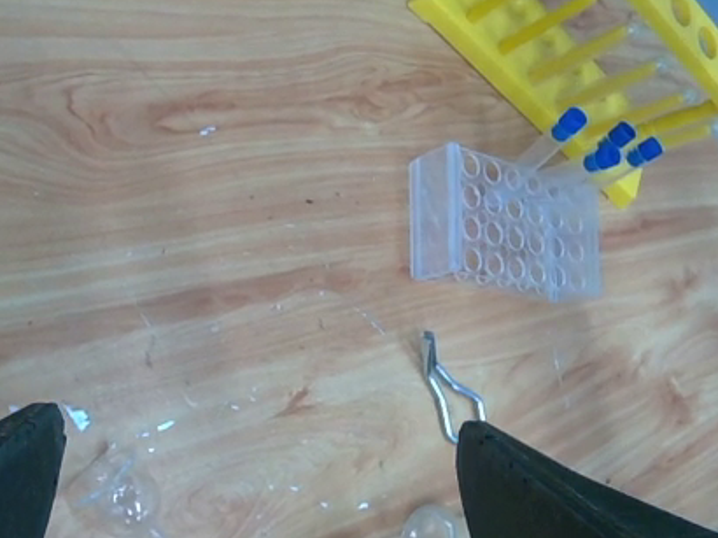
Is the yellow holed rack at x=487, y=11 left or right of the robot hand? right
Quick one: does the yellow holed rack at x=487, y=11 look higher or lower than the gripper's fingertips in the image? higher
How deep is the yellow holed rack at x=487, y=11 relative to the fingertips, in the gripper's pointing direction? 37.1 cm
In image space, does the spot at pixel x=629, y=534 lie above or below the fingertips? below
